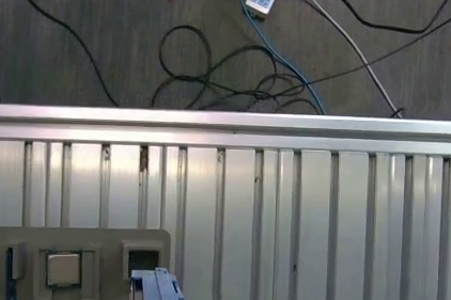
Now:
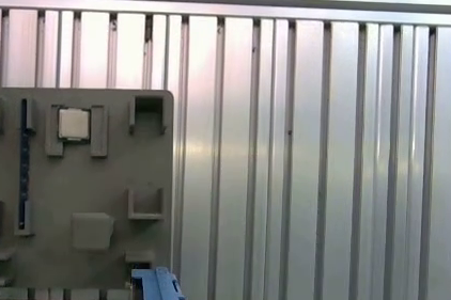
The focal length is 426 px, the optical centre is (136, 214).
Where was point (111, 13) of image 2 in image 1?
[104, 143]
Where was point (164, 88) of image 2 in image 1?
[160, 225]
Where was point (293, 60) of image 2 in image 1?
[298, 192]
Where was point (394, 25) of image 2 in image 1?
[406, 155]
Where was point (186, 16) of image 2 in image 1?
[184, 146]
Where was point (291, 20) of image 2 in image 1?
[296, 150]
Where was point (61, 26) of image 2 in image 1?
[49, 157]
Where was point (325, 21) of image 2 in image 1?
[332, 151]
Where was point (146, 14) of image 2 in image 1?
[141, 145]
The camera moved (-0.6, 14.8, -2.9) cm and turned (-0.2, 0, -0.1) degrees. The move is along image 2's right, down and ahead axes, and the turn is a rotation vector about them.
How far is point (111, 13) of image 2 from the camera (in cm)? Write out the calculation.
In image 1: (104, 143)
Lens distortion: small
With the camera's turn undone = (104, 143) rotated by (0.2, 0, 0.1) degrees = (104, 141)
Disparity in y = 141 - 13 = 128 px
Pixels from centre = 141 - 214 = -73 px
Depth = (focal length · move down - pixels from centre · move ahead) / disparity = (426 · 14.8 - (-73) · (-2.9)) / 128 = (6304.8 - 211.7) / 128 = 6093.1 / 128 = 47.6 cm
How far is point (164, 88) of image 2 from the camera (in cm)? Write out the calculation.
In image 1: (160, 225)
Lens distortion: small
With the camera's turn undone = (160, 225) rotated by (0.2, 0, 0.1) degrees = (160, 224)
Disparity in y = 224 - 88 = 136 px
Pixels from centre = 224 - 214 = 10 px
Depth = (focal length · move down - pixels from centre · move ahead) / disparity = (426 · 14.8 - 10 · (-2.9)) / 136 = (6304.8 - (-29)) / 136 = 6333.8 / 136 = 46.6 cm
